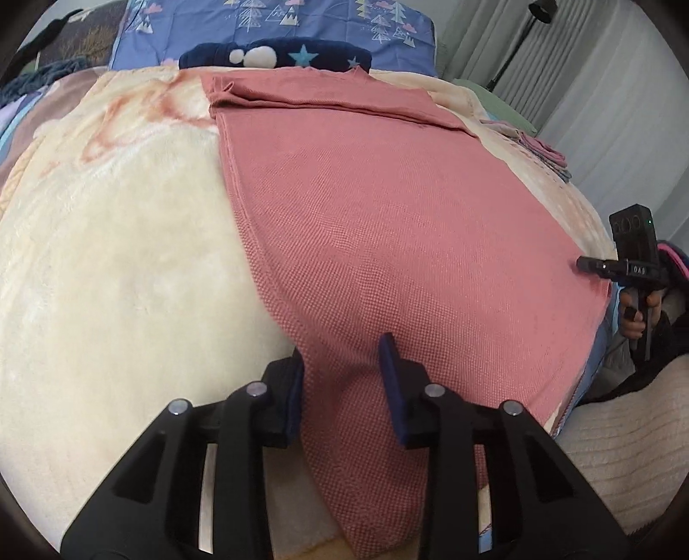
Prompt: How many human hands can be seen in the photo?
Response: One hand

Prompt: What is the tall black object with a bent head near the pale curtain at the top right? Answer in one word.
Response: Lamp

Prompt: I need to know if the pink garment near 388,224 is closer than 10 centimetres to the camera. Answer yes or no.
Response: No

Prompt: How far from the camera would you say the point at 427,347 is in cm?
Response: 12.2

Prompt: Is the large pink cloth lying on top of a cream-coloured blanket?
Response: Yes, the pink cloth is lying on the cream-coloured blanket.

